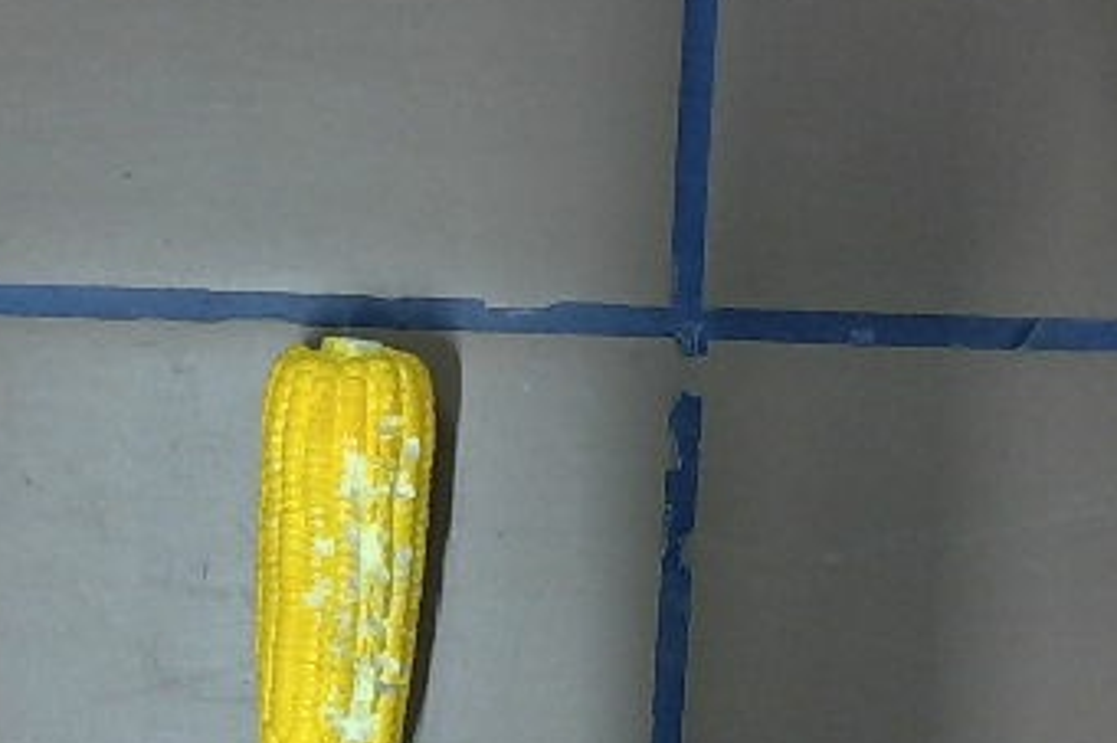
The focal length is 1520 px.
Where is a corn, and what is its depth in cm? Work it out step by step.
Position in the image: (352, 400)
Endpoints: (258, 623), (415, 630)
Size in pixels = sqrt((415 - 258)^2 + (630 - 623)^2) = 157 px
Physical size ≈ 4.7 cm
Depth = focal length * physical size / size in pixels = 1520 * 4.7 / 157 = 45.5 cm
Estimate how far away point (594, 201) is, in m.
0.462
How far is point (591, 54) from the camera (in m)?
0.453
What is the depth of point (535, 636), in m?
0.491
